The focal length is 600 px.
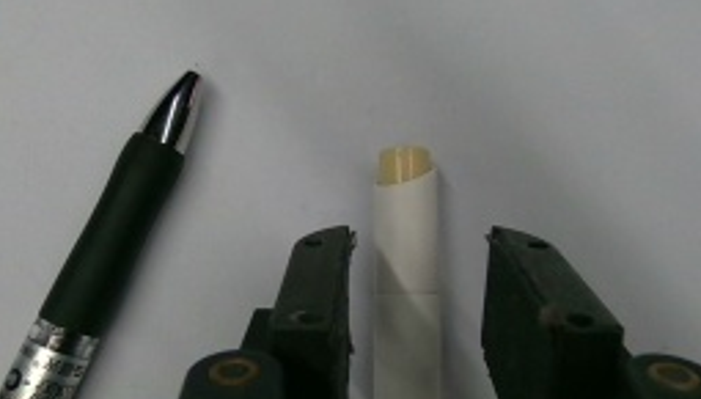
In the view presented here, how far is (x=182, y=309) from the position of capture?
120 millimetres

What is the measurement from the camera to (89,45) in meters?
0.129

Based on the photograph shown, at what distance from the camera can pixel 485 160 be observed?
0.129m

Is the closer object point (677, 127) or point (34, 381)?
point (34, 381)

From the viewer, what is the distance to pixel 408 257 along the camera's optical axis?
94 mm

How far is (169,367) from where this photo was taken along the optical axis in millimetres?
118

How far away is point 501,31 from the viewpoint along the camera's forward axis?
0.134 m

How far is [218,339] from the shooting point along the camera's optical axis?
0.391 ft

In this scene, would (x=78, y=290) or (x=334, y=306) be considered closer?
(x=334, y=306)

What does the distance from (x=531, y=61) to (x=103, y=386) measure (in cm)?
11.3

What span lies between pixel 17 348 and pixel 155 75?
0.062 metres

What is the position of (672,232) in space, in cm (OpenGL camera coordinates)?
(7.0, -0.7, -12.8)

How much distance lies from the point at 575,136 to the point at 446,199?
3.2 cm

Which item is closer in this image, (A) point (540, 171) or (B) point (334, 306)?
(B) point (334, 306)

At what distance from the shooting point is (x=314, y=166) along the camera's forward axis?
12.7 cm

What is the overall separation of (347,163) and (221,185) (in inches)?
1.05

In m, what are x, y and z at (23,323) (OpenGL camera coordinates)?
(-0.065, -0.025, -0.118)

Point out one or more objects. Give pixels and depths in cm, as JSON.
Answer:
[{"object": "slim paper-wrapped stick", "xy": [408, 315], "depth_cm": 9.2}, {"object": "glossy black pen", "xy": [100, 265], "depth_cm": 11.1}]
